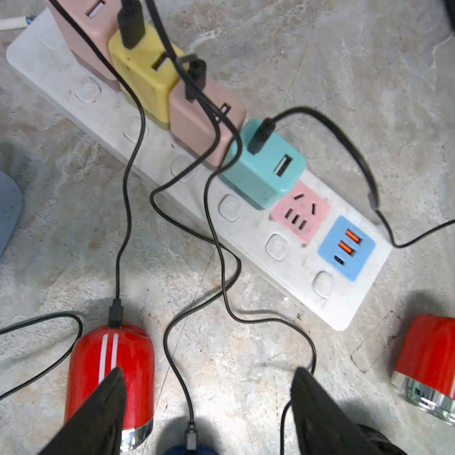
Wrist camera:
How far apart sideways are the gripper tips and the white power strip located at (341, 303), and in what direction, in cm? Number only. Use signs: + is right. 9.5
With 7.8 cm more along my pointing direction, would I still be short of the corded red shaver located at (136, 363)? Answer yes or no. no
Relative to the TCP, is the corded red shaver located at (136, 363) off to the right? Answer yes or no. no
Given the gripper's current pointing direction, how far ahead of the fingertips is the white power strip located at (341, 303), in cm? Number only. 7.8
